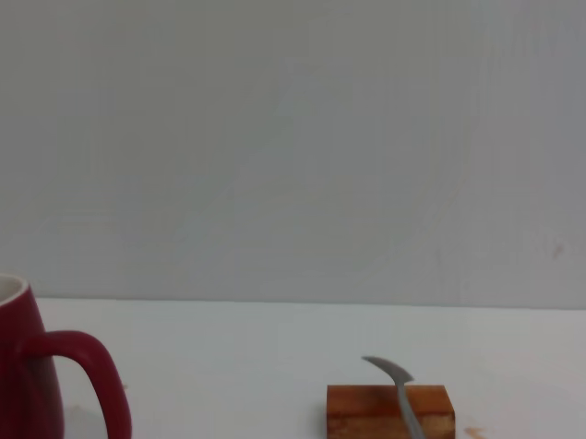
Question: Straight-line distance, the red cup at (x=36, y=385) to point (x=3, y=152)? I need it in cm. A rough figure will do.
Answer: 31

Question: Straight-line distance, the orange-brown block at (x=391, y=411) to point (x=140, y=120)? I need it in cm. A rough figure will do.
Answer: 30

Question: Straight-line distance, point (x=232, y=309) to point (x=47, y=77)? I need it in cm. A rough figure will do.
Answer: 24

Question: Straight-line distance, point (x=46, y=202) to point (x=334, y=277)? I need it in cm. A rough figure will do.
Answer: 25

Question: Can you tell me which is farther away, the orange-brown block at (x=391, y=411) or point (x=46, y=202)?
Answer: point (x=46, y=202)

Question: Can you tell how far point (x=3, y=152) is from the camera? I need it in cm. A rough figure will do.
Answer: 48

